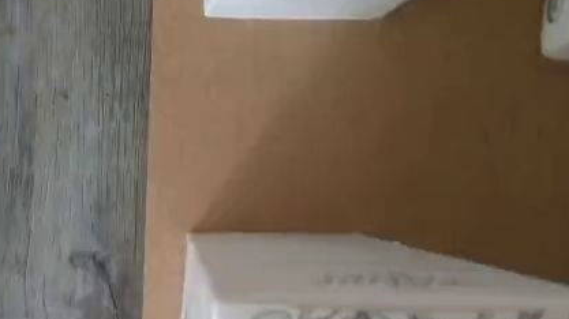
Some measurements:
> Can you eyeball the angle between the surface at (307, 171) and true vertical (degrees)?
around 87 degrees
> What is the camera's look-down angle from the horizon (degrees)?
around 79 degrees
